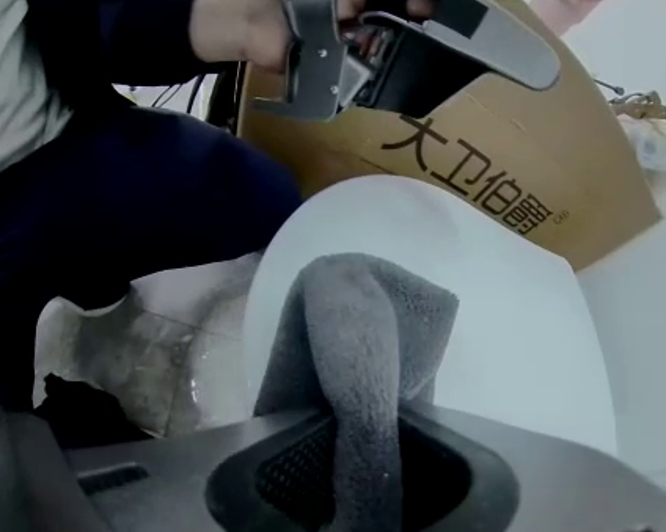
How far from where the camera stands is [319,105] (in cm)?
13.5

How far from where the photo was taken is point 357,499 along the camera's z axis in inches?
2.71

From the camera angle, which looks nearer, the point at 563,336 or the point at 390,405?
the point at 390,405

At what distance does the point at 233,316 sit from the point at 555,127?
692 millimetres

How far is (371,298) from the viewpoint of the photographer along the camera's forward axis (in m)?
0.096

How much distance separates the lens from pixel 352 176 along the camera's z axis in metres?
0.391

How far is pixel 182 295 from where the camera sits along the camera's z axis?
51.0 centimetres

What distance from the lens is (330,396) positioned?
0.275ft

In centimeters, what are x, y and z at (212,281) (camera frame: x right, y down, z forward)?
(-28.9, 3.4, 54.9)

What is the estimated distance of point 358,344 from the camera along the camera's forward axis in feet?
0.289

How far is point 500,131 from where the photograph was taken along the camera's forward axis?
0.881ft

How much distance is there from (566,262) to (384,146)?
14.00 inches

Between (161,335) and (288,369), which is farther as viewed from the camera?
(161,335)

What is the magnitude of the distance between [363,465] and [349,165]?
0.389 m

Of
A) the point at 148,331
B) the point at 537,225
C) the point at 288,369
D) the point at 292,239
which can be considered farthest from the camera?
the point at 148,331

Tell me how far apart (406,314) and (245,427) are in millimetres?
78

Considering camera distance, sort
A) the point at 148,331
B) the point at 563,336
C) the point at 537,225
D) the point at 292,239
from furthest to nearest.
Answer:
the point at 148,331
the point at 537,225
the point at 563,336
the point at 292,239

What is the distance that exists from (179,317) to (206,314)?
6.0 cm

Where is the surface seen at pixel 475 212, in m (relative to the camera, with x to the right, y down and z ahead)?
(0.179, -0.072, 0.268)

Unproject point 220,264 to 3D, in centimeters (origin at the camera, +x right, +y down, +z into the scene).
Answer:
(-28.2, -0.7, 58.0)

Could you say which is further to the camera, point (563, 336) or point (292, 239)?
point (563, 336)

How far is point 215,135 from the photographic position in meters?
0.292

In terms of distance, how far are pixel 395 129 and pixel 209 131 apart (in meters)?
0.255
